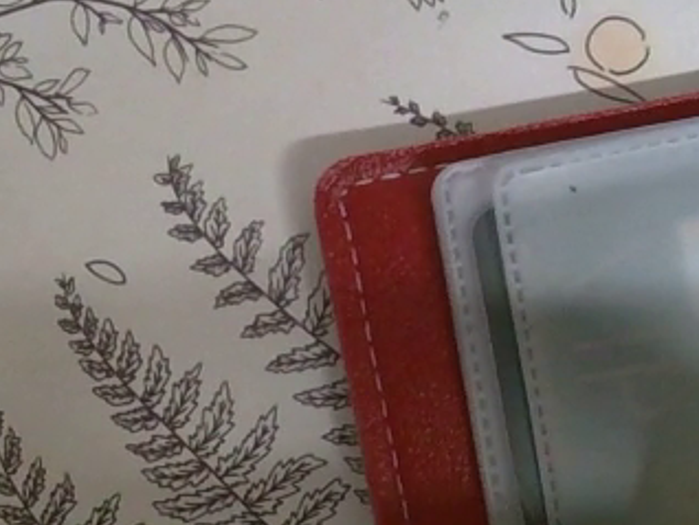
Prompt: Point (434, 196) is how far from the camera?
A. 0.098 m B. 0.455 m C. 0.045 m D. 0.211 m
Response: A

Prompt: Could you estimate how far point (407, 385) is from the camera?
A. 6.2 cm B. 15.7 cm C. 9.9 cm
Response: C

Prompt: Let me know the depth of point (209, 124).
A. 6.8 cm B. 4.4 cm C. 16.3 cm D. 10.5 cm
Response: D

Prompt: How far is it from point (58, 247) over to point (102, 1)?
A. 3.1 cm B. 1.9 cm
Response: A

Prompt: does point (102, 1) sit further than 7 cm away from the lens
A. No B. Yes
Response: B

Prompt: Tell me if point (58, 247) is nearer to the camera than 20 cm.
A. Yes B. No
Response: A

